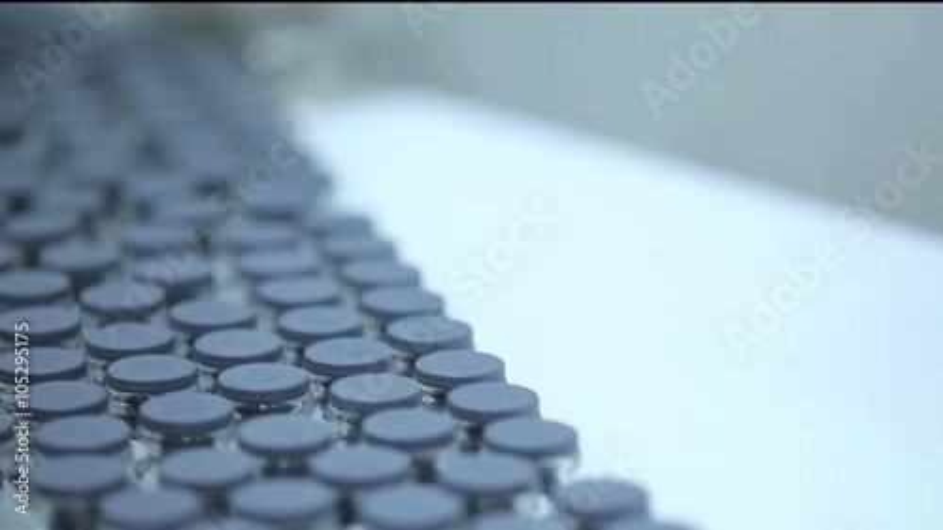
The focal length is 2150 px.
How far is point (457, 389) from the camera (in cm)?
46.7
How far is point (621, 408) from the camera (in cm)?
49.5
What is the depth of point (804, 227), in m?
0.611
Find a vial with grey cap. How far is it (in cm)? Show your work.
Location: (491, 481)
Edge pixels: (436, 472), (540, 491)
Span in the image = sqrt((540 - 436)**2 + (491 - 472)**2) = 106 px
Physical span ~ 2.1 cm
Depth = focal length * physical span / span in the image = 2150 * 2.1 / 106 = 42.6 cm
